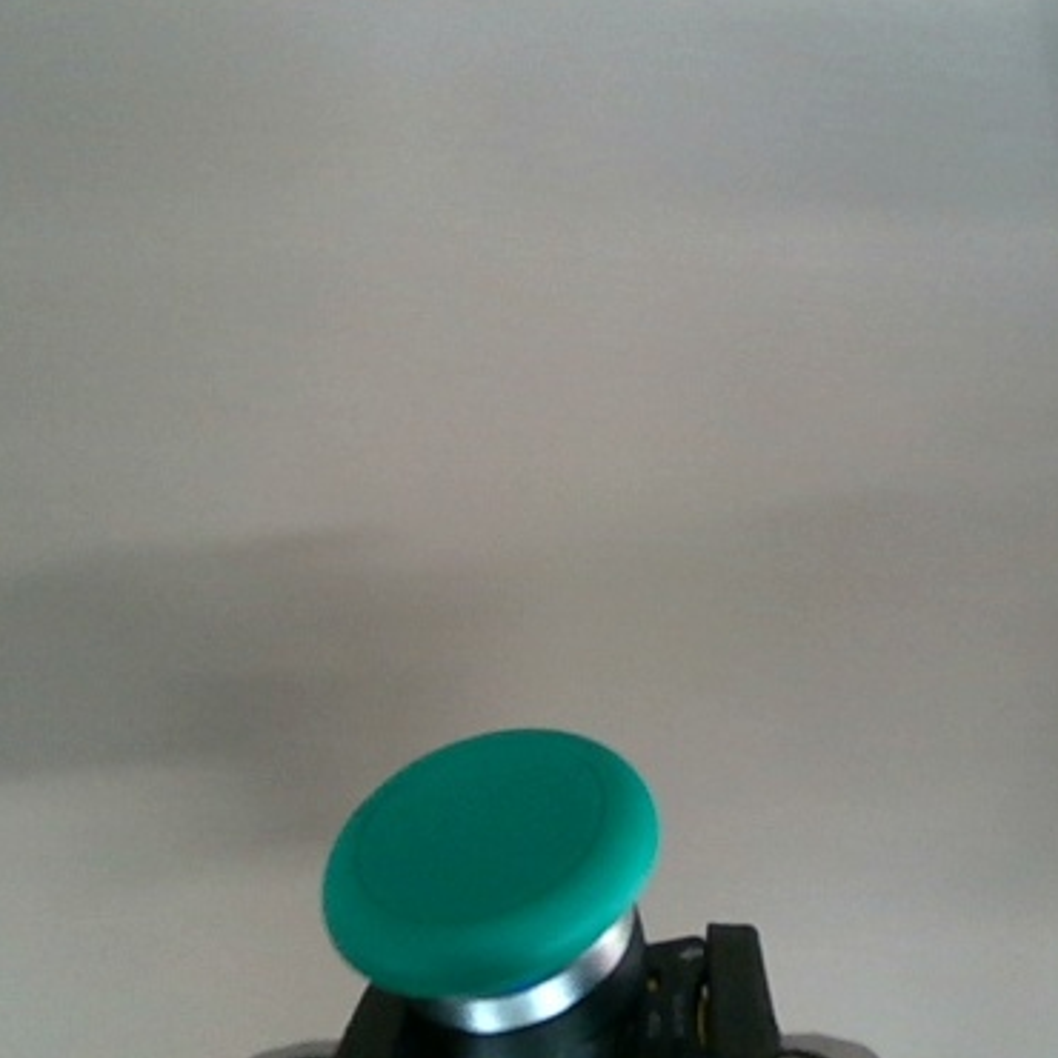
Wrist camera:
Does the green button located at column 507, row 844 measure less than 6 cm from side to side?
yes

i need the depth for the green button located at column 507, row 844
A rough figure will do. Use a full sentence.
The range from the camera to the green button located at column 507, row 844 is 13 cm.

